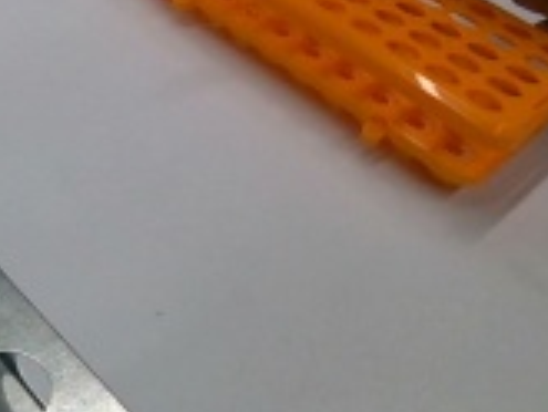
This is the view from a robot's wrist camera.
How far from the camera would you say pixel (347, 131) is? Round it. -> 37 cm
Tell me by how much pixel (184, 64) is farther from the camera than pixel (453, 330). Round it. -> 8 cm
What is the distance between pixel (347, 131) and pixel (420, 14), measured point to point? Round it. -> 8 cm
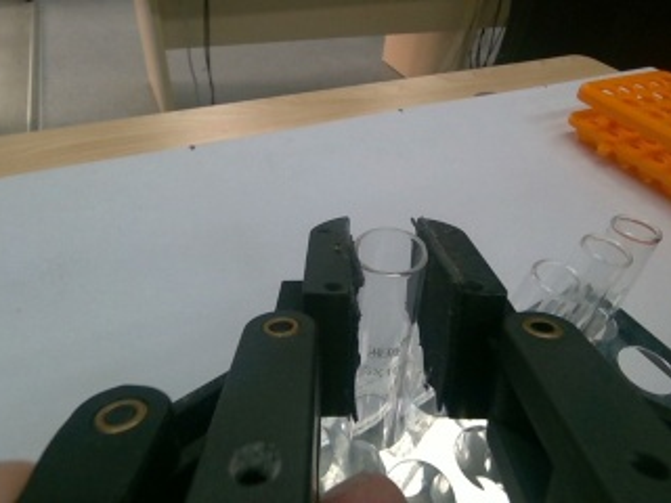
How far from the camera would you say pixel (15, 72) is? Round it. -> 197 cm
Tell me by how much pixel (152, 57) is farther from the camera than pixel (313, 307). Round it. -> 142 cm
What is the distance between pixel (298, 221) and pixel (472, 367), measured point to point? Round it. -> 23 cm
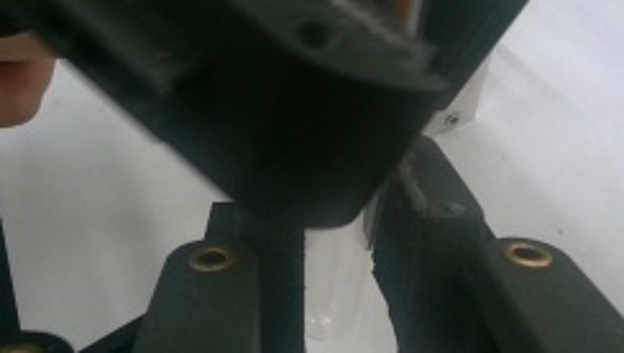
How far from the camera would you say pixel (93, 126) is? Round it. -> 28 cm
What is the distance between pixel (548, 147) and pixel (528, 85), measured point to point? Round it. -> 4 cm
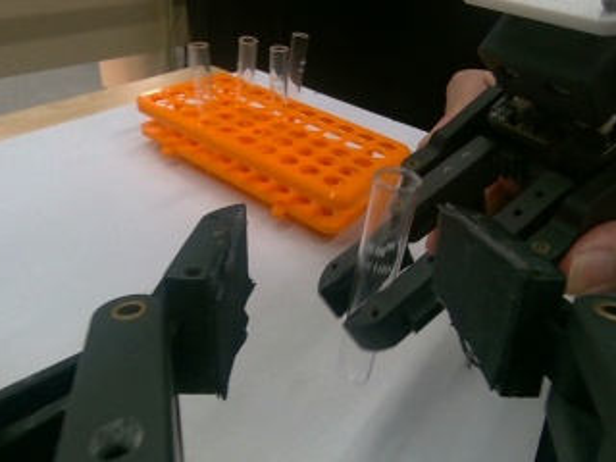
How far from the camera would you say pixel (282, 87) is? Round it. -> 37 cm
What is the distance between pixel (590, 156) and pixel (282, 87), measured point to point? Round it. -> 27 cm
